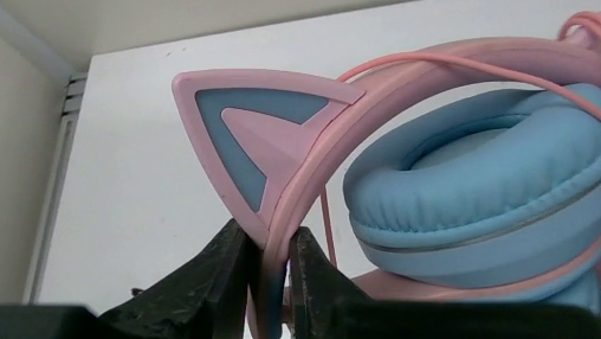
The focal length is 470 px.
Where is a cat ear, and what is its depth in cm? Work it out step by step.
Position in the image: (254, 122)
Endpoints: (175, 78), (301, 161)
Apparent span = sqrt((301 - 175)^2 + (161 - 78)^2) = 151 px
Actual span: about 3.9 cm
Depth = focal length * actual span / apparent span = 470 * 3.9 / 151 = 12.1 cm
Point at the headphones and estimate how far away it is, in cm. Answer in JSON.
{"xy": [509, 194], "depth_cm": 12.8}
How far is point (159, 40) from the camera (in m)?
0.696
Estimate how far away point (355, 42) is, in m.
0.615
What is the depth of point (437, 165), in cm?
14.3
